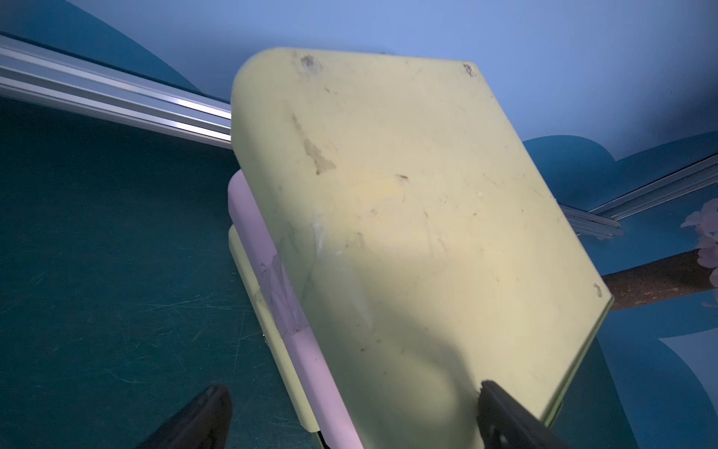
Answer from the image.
shallower of the spot at (158, 385) and the spot at (241, 228) = spot at (241, 228)
proximity winner the spot at (300, 285) vs the spot at (492, 244) = spot at (300, 285)
Euclidean distance the spot at (158, 385) to the spot at (290, 259) (centimeters) = 22.5
line length the spot at (300, 285) to the spot at (492, 244) (centimeters) = 10.1
distance camera to the spot at (639, 332) (centimeters) = 51.4
the spot at (290, 259) vs the spot at (220, 296) closest = spot at (290, 259)
